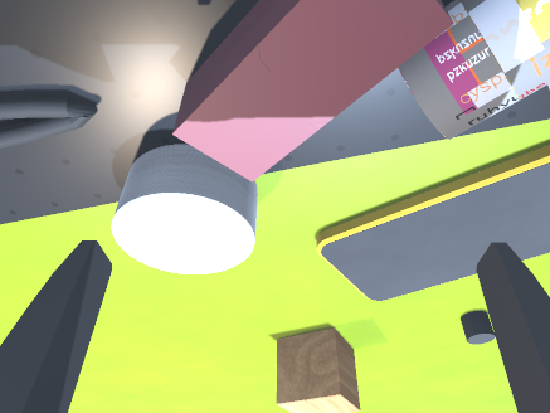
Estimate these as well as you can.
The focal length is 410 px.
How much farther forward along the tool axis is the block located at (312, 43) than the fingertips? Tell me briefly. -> Approx. 1.4 inches.
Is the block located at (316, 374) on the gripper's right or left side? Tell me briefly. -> Pretty sure it's right.
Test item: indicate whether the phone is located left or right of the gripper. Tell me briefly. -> From what I can see, right.
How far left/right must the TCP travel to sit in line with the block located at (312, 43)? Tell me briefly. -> Close to 0.2 inches to the right.
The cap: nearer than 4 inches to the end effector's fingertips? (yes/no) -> no
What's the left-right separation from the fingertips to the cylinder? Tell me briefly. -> I'd say 1.6 inches to the left.
